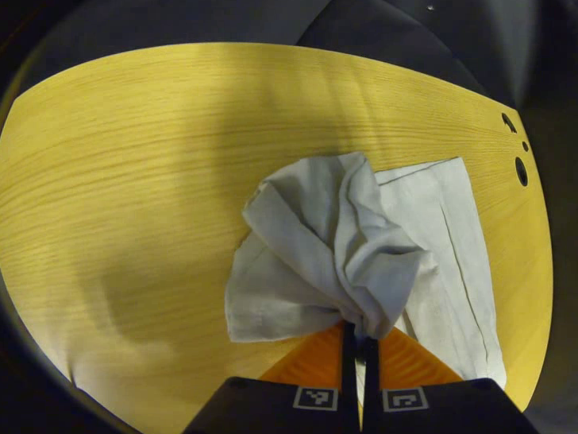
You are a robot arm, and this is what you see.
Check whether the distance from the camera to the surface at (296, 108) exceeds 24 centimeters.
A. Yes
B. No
B. No

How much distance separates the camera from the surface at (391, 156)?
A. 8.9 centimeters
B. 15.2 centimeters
B. 15.2 centimeters

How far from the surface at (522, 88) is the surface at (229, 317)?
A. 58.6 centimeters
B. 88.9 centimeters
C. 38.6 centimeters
A. 58.6 centimeters

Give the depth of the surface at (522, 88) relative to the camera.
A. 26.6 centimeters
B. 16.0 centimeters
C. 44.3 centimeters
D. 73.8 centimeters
A. 26.6 centimeters

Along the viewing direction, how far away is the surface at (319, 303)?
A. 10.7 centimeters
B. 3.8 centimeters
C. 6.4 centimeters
A. 10.7 centimeters

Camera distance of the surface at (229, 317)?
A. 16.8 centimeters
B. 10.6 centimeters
B. 10.6 centimeters

